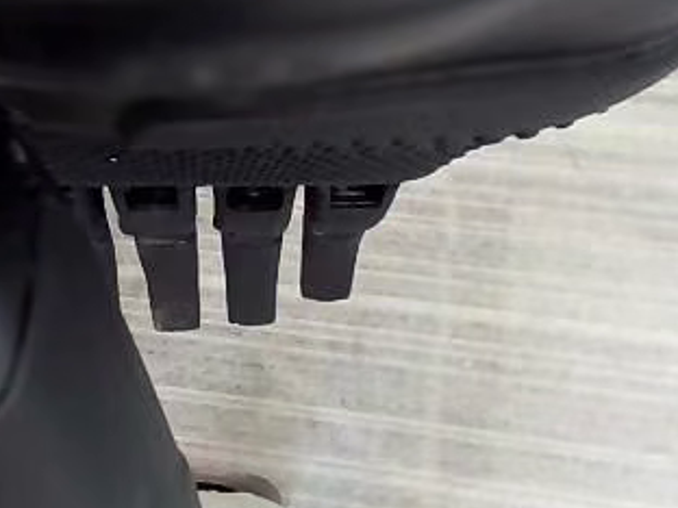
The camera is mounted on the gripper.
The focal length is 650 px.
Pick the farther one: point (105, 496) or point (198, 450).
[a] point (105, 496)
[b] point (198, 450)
[b]
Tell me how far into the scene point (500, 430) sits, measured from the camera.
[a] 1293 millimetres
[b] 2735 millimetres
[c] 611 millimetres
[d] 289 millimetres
[c]
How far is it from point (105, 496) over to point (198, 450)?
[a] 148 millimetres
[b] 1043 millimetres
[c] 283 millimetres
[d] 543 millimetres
[d]
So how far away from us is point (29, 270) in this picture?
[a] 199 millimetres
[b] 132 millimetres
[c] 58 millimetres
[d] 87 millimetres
[c]
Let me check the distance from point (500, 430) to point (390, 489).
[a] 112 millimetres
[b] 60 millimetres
[a]
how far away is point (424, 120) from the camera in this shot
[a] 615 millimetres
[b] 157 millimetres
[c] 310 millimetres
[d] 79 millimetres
[d]
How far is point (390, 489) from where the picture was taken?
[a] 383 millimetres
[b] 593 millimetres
[b]
